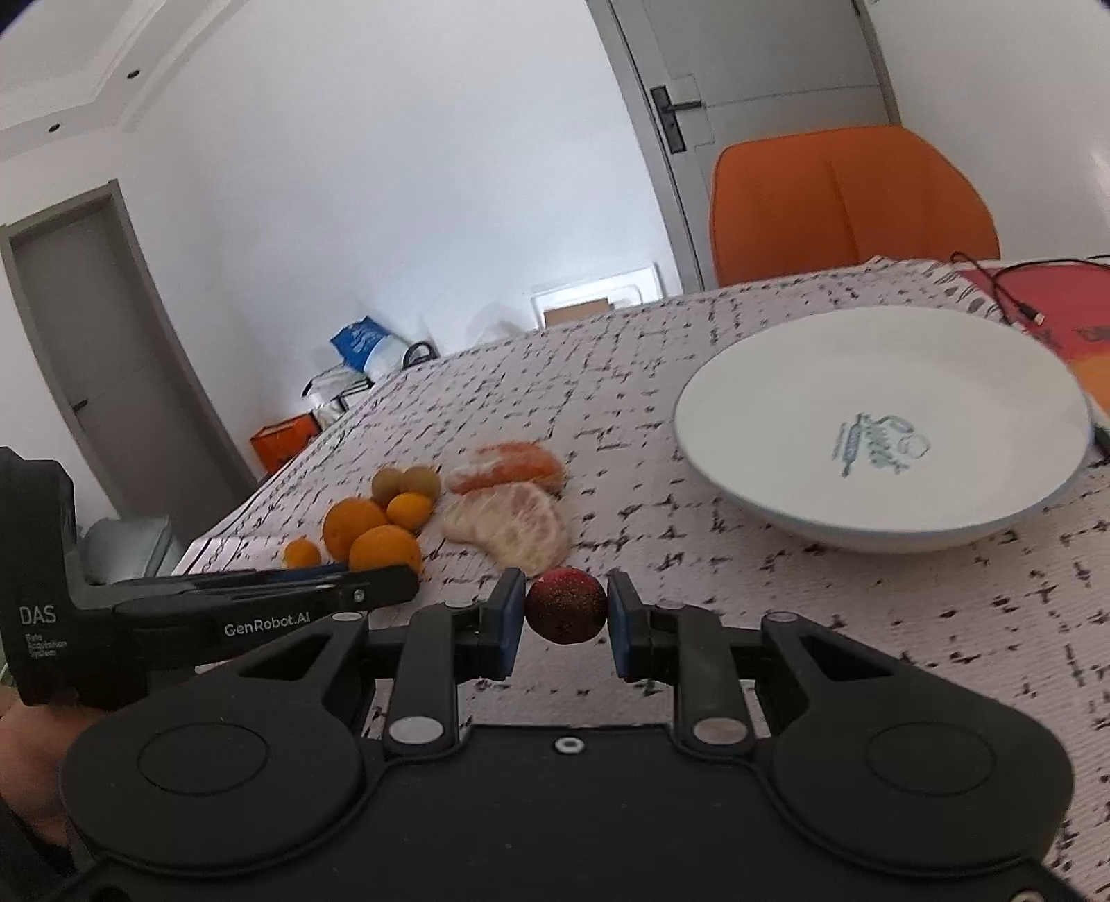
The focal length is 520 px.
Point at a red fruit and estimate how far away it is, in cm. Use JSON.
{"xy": [564, 606], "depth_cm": 11.9}
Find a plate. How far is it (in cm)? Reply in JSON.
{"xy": [873, 427], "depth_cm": 23.3}
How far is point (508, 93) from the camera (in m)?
1.43
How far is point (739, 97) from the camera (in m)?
1.27
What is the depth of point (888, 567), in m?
0.17
